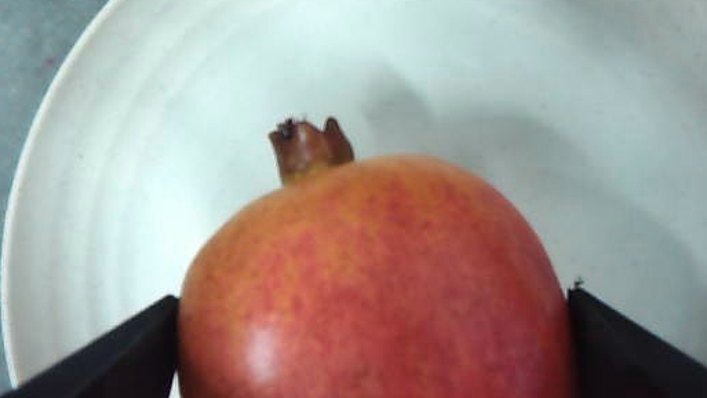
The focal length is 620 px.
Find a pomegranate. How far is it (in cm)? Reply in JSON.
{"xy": [375, 338], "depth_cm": 9.3}
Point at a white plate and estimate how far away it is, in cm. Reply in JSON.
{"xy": [488, 18], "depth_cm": 16.8}
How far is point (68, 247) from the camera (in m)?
0.18
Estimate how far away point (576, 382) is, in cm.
11.0
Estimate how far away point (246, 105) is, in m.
0.18
